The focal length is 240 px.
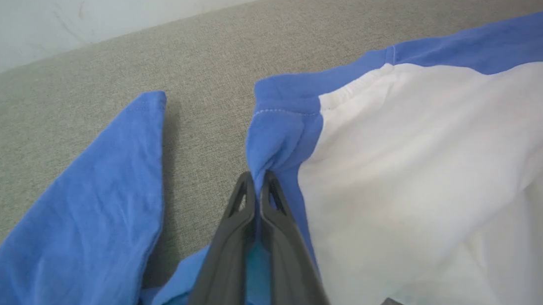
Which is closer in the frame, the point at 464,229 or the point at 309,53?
the point at 464,229

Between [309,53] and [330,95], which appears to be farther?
[309,53]

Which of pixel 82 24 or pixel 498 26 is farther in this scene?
pixel 82 24

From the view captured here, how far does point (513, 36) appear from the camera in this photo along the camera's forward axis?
0.24m

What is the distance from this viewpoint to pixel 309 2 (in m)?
0.33

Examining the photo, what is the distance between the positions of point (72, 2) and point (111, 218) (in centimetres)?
41.0

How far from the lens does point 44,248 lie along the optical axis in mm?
149

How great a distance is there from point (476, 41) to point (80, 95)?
0.40 m

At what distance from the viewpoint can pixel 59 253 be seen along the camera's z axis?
147 mm

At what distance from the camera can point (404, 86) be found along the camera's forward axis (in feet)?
0.62

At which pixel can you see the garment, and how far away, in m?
[422,143], 0.170 m

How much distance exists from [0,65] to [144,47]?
0.34 meters

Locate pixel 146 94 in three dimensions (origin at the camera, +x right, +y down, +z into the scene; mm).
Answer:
(-101, -47, 195)

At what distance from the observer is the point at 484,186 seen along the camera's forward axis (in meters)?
0.15

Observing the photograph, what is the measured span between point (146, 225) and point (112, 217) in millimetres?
28

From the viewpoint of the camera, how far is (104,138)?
0.581ft

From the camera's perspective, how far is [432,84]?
193 millimetres

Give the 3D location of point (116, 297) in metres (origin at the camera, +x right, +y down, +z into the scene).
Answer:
(-0.080, 0.075, 0.125)
